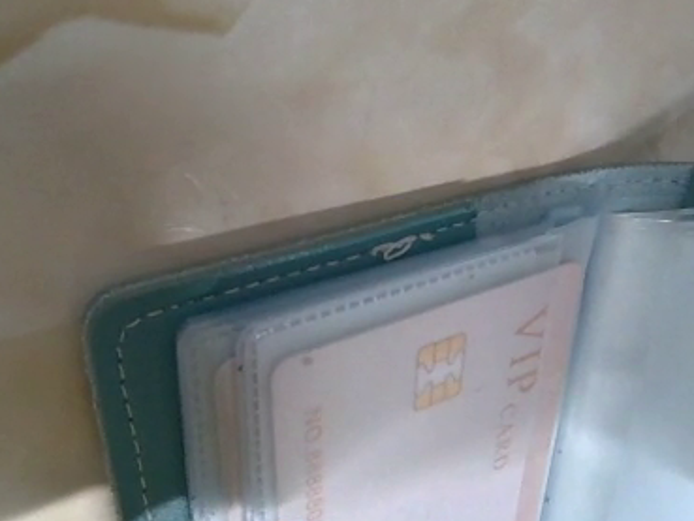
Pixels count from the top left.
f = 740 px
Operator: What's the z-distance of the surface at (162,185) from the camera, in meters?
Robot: around 0.086 meters
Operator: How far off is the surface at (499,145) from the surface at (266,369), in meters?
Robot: around 0.049 meters
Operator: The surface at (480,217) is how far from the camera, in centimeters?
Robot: around 11.2 centimeters
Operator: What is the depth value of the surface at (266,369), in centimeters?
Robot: around 9.2 centimeters
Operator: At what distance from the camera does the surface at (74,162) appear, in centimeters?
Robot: around 7.9 centimeters
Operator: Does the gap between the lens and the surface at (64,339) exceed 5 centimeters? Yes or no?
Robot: yes
